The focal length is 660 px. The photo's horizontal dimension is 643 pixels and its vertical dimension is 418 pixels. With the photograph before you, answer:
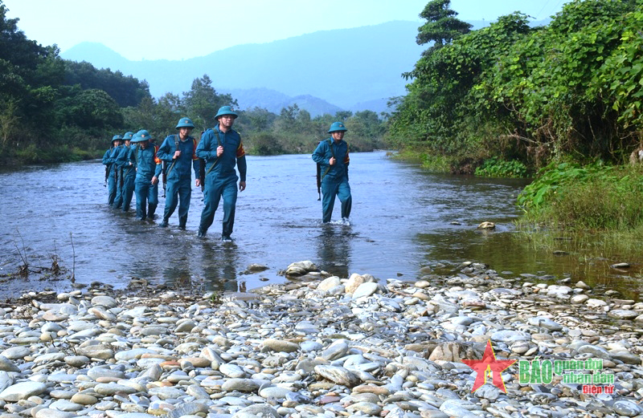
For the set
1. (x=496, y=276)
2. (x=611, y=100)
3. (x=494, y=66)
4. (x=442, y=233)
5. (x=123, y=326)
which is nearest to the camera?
(x=123, y=326)

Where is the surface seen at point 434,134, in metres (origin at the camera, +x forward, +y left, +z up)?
(28.33, -4.84, 3.20)

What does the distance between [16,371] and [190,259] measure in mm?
4936

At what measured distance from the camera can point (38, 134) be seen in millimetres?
49812

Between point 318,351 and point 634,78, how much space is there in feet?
31.0

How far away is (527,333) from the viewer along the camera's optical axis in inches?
206

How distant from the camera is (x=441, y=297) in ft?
21.5

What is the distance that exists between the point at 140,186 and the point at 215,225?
78.2 inches

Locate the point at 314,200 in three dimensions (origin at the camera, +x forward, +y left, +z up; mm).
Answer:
(18141, 187, 242)

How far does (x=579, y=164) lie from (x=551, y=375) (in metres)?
12.1

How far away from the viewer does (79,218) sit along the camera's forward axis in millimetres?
14719

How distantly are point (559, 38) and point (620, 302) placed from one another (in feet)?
40.8

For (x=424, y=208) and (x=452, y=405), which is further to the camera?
(x=424, y=208)

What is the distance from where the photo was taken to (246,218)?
47.0 ft

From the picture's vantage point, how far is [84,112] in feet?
197

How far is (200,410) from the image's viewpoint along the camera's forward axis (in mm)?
3768

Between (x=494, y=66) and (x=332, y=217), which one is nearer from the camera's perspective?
(x=332, y=217)

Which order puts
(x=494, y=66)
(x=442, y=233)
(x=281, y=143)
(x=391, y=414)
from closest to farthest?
(x=391, y=414)
(x=442, y=233)
(x=494, y=66)
(x=281, y=143)

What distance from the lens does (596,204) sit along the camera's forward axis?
10.3m

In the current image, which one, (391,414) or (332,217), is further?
(332,217)

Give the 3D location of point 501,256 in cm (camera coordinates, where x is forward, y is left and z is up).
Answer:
(898, -244, -64)

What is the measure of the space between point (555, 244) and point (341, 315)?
4834 mm

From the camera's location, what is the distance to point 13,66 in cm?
5012
